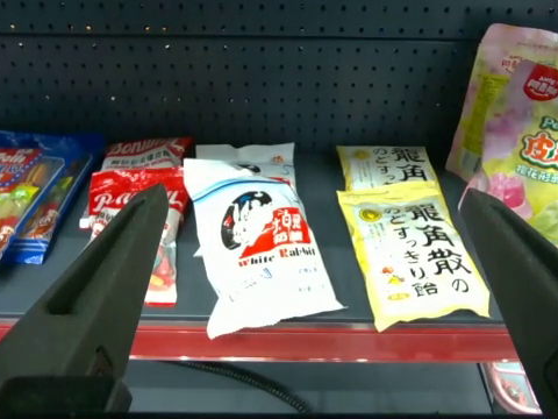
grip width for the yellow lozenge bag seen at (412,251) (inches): 4
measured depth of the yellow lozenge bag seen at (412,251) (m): 0.37
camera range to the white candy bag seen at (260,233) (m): 0.36
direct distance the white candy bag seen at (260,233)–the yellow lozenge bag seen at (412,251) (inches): 6
